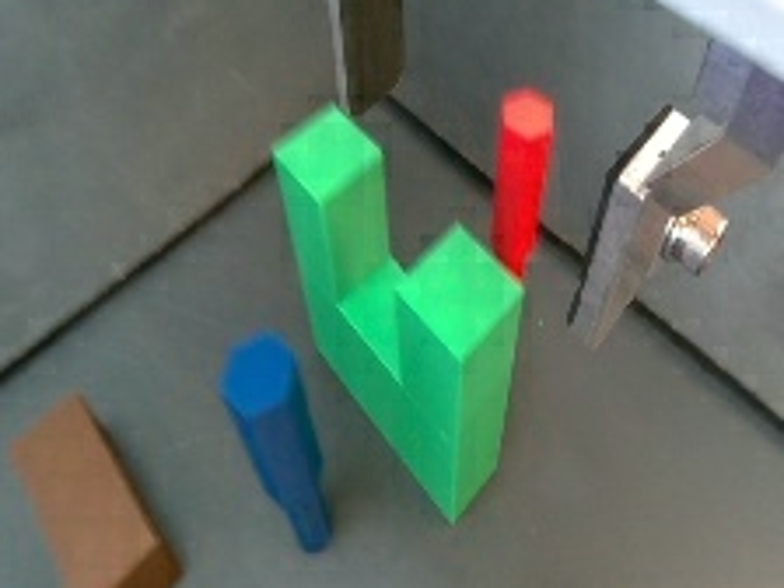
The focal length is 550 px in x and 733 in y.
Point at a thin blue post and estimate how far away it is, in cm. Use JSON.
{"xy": [264, 390], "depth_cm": 15.8}
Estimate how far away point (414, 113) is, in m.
0.377
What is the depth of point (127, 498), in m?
0.214
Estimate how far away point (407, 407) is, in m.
0.217
